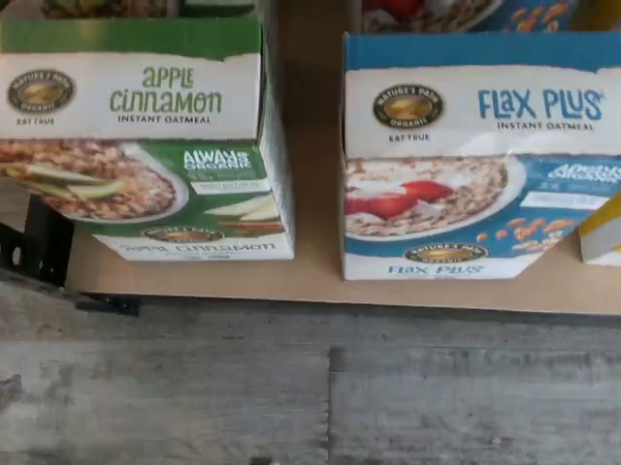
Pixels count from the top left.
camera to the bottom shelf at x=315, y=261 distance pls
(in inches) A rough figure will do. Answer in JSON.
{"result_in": 17}
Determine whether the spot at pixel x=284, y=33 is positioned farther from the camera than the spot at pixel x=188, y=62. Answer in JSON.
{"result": true}
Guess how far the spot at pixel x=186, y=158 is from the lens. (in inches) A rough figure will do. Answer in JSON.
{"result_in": 10}
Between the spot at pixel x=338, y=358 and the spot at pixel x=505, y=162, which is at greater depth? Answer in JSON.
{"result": "spot at pixel x=338, y=358"}
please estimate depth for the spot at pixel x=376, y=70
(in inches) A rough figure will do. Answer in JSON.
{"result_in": 10}
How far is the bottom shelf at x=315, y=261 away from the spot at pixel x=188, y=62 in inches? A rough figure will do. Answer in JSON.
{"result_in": 8}
